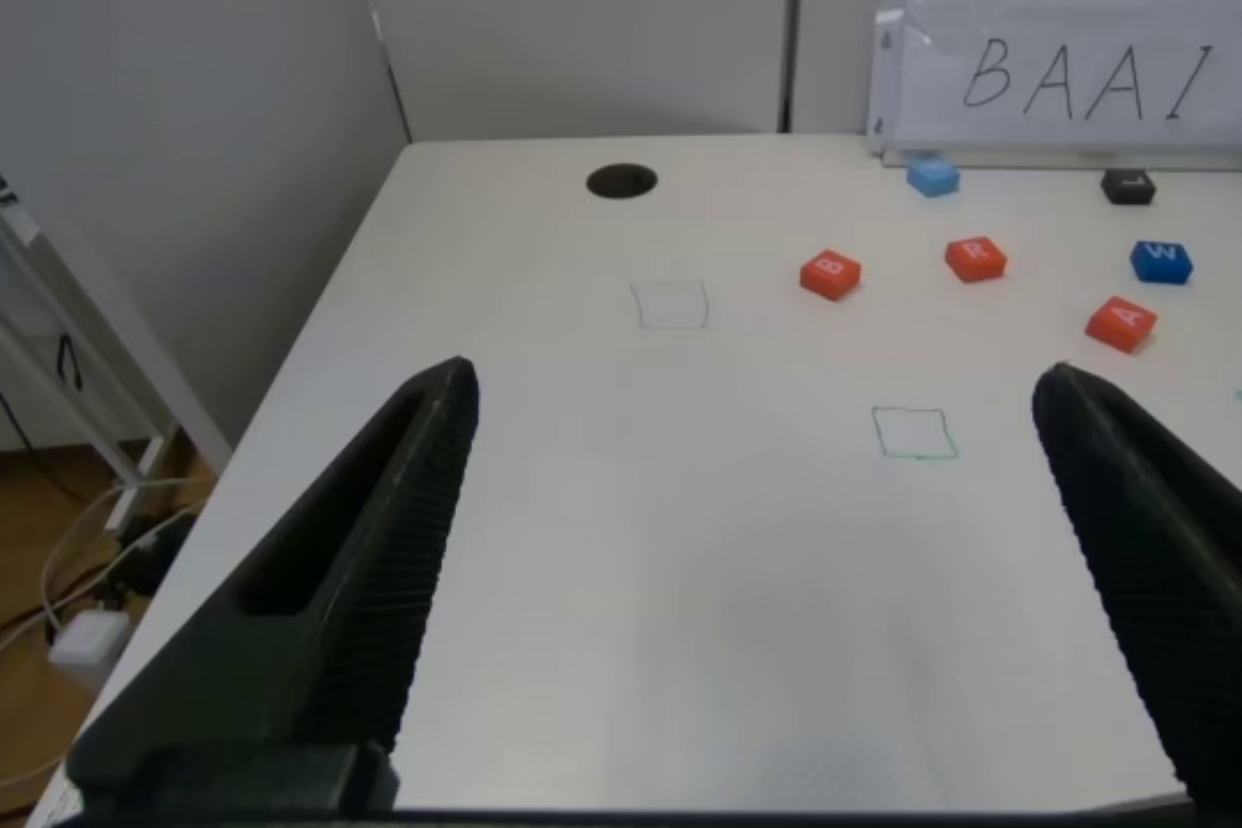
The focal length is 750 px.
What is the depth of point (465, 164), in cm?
64.5
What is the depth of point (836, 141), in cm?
66.2
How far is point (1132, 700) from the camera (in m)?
0.309
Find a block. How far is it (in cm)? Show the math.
Location: (1123, 323)
Edges: (1097, 311), (1146, 336)
Span in the image = sqrt((1146 - 1097)^2 + (336 - 311)^2) = 55 px
Physical span ≈ 3.2 cm
Distance from the camera = focal length * physical span / span in the image = 750 * 3.2 / 55 = 43.6 cm
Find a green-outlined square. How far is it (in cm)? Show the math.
Location: (914, 435)
Edges: (877, 433), (948, 433)
Span in the image = 948 - 877 = 71 px
Physical span ≈ 4.0 cm
Distance from the camera = focal length * physical span / span in the image = 750 * 4.0 / 71 = 42.3 cm
